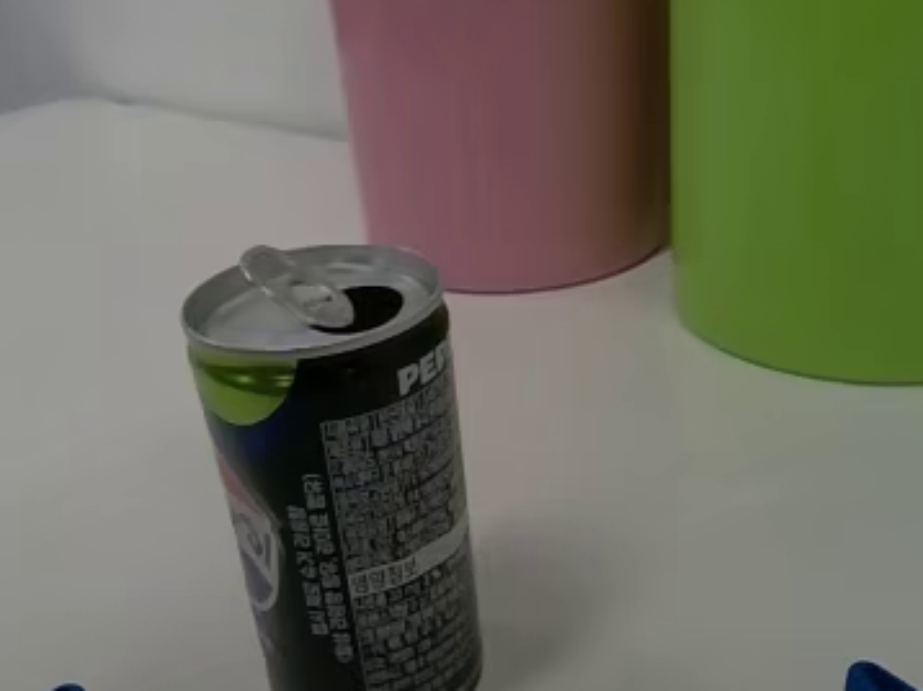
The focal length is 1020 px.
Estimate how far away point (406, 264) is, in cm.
21.0
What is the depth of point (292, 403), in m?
0.18
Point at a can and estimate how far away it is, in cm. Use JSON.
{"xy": [331, 418], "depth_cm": 18.6}
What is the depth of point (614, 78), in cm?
40.8
